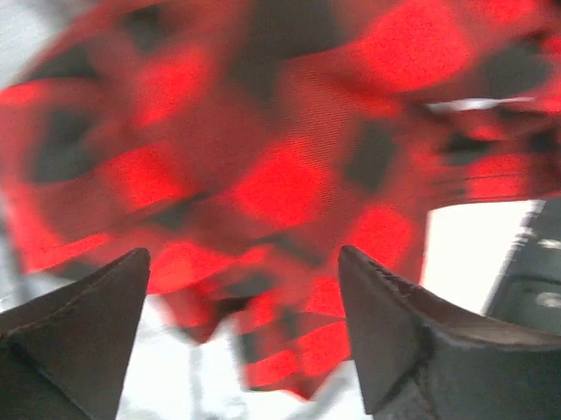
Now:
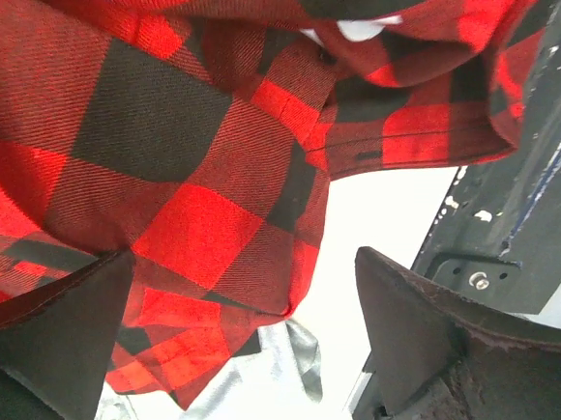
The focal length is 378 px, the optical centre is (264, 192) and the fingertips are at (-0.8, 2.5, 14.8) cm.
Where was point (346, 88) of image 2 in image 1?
[450, 141]
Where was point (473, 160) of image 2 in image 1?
[537, 196]
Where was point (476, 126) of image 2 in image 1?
[542, 171]
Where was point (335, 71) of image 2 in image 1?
[444, 129]
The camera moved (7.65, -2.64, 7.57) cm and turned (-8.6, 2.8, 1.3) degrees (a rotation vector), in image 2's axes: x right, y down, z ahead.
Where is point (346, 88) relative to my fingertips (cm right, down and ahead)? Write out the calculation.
Same point in image 1: (450, 141)
Lens distortion: small
With the camera's turn undone = (450, 141) rotated by (8.6, -2.8, -1.3) degrees = (431, 79)
Disparity in x = 431 - 346 = 85 px
Pixels from centre = 431 - 264 = 167 px
Depth = (focal length · move right - pixels from centre · move ahead) / disparity = (378 · 7.65 - 167 · 7.57) / 85 = (2891.7 - 1264.19) / 85 = 1627.51 / 85 = 19.1 cm
Right of the camera = (x - centre x) · depth / focal length = (346 - 264) · 19.1 / 378 = 4.1 cm
Down from the camera = (y - centre y) · depth / focal length = (88 - 192) · 19.1 / 378 = -5.3 cm
Offset = (right, down, depth) - fingertips = (4.1, -5.3, 19.1) - (-0.8, 2.5, 14.8) = (4.9, -7.8, 4.3) cm
Is that point where the fingertips would close? no
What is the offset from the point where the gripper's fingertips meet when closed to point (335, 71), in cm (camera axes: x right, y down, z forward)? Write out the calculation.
Same point in image 1: (444, 129)
Lens distortion: small
With the camera's turn undone = (444, 129) rotated by (8.6, -2.8, -1.3) degrees = (426, 67)
Disparity in x = 426 - 335 = 91 px
Pixels from centre = 426 - 264 = 162 px
Depth = (focal length · move right - pixels from centre · move ahead) / disparity = (378 · 7.65 - 162 · 7.57) / 91 = (2891.7 - 1226.34) / 91 = 1665.36 / 91 = 18.3 cm
Right of the camera = (x - centre x) · depth / focal length = (335 - 264) · 18.3 / 378 = 3.4 cm
Down from the camera = (y - centre y) · depth / focal length = (71 - 192) · 18.3 / 378 = -5.9 cm
Offset = (right, down, depth) - fingertips = (3.4, -5.9, 18.3) - (-0.8, 2.5, 14.8) = (4.2, -8.4, 3.5) cm
Is that point where the fingertips would close? no
